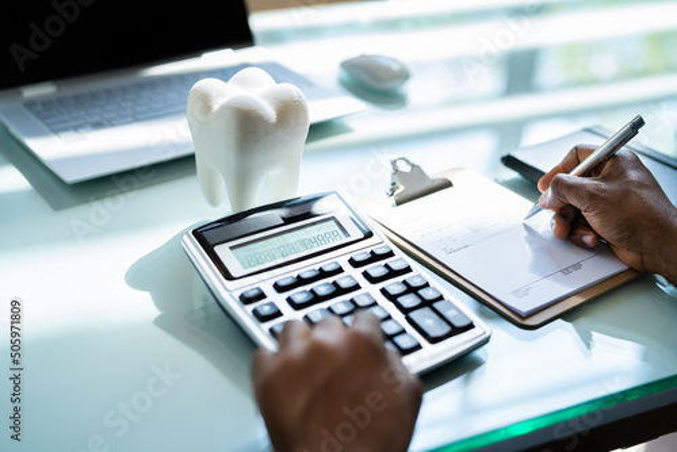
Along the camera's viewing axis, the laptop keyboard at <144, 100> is 96.1 centimeters out.
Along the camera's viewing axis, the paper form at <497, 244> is 75.5 centimeters out.
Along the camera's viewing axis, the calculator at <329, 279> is 69.3 centimeters out.
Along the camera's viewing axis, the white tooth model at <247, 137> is 71.8 centimeters out.
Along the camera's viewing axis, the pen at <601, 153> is 76.2 centimeters out.
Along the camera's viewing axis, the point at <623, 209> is 74.1 centimeters out.
